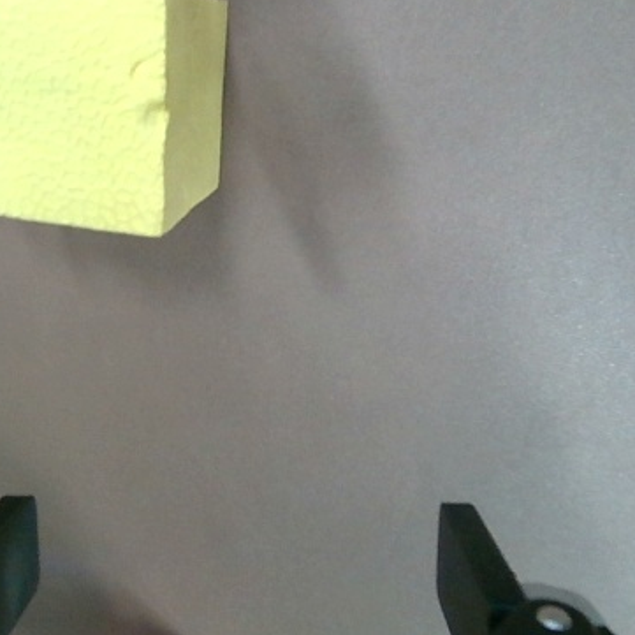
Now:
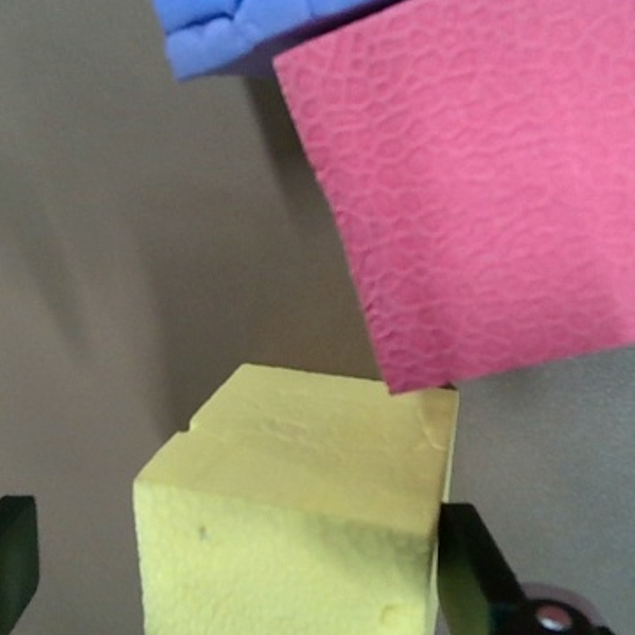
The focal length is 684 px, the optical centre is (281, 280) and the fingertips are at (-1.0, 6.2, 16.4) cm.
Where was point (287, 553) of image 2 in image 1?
[59, 28]
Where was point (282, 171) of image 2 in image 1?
out of view
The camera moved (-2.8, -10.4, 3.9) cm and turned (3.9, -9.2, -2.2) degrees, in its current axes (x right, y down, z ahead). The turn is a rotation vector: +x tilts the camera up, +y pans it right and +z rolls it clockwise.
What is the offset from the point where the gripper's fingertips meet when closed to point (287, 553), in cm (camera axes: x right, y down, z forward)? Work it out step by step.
Same point in image 1: (59, 28)
Lens distortion: small
With the camera's turn undone = (59, 28) rotated by (-3.9, 9.2, 2.2) degrees = (187, 82)
Shift in y = 82 - 553 = -471 px
Pixels from centre = 82 - 280 = -198 px
Depth = (focal length * move down - pixels from centre * move ahead) / shift = (684 * (-10.4) - (-198) * 3.9) / (-471) = (-7113.6 - (-772.2)) / (-471) = -6341.4 / (-471) = 13.5 cm
Right of the camera = (x - centre x) * depth / focal length = (287 - 281) * 13.5 / 684 = 0.1 cm
Down from the camera = (y - centre y) * depth / focal length = (553 - 280) * 13.5 / 684 = 5.4 cm
From the fingertips = (right, down, depth) - fingertips = (0.1, 5.4, 13.5) - (-1.0, 6.2, 16.4) = (1.1, -0.8, -2.9) cm
Would closing now pinch that exact spot? maybe
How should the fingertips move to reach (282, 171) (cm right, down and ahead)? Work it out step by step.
Same point in image 1: out of view, so can't triangulate
Depth by eye ~ 17.4 cm
Right of the camera = (x - centre x) * depth / focal length = (282 - 281) * 17.4 / 684 = 0.0 cm
Down from the camera = (y - centre y) * depth / focal length = (171 - 280) * 17.4 / 684 = -2.8 cm
From the fingertips = (right, down, depth) - fingertips = (0.0, -2.8, 17.4) - (-1.0, 6.2, 16.4) = (1.0, -9.0, 1.0) cm
Would closing now pinch that exact spot? no
